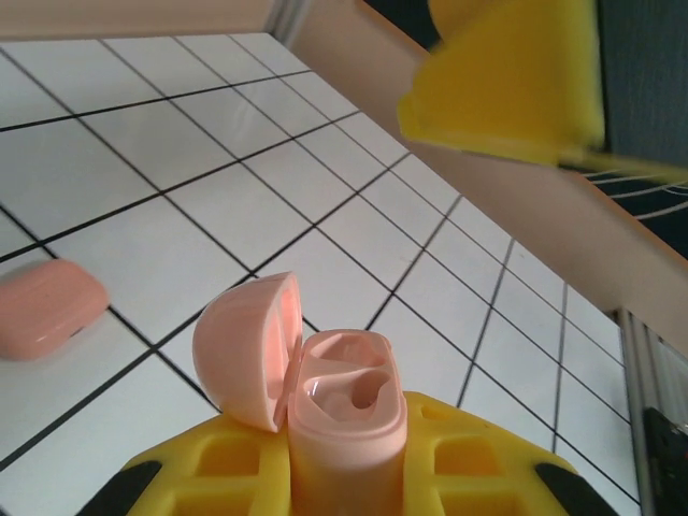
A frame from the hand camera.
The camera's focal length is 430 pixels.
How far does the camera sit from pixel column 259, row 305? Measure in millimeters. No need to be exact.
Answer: About 76 millimeters
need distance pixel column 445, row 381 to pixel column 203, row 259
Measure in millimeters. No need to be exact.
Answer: About 227 millimeters
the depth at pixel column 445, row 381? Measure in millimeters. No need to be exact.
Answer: About 369 millimeters
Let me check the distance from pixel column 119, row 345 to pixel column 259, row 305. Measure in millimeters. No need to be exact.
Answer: About 216 millimeters
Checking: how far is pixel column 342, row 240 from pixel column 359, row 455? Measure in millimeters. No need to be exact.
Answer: About 363 millimeters
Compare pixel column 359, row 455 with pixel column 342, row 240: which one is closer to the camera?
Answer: Pixel column 359, row 455
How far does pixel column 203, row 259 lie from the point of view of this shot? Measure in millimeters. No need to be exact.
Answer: About 324 millimeters
